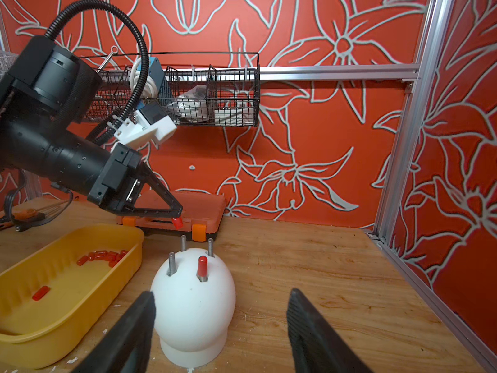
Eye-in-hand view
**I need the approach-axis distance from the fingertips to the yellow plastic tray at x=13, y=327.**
That'd be 4.9 inches.

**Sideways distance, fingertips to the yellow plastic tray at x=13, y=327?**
Best guess: 12.4 inches to the left.

